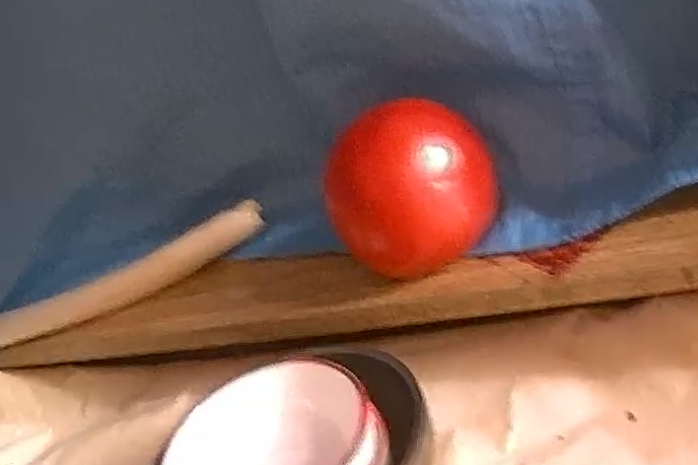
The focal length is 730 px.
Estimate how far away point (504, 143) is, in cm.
30.7
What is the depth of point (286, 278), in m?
0.34
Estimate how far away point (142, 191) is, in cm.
39.1
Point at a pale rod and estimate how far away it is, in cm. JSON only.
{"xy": [116, 299], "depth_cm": 38.6}
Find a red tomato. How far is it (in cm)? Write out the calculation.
Position in the image: (412, 184)
Edge pixels: (368, 109), (452, 263)
Size in the image = √((452 − 368)² + (263 − 109)²) = 175 px
Actual size ≈ 6.9 cm
Depth = focal length × actual size ÷ size in the image = 730 × 6.9 ÷ 175 = 28.8 cm
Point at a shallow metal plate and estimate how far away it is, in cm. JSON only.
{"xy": [407, 417], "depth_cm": 26.7}
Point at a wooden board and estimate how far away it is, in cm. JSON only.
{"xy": [687, 248], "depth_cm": 24.4}
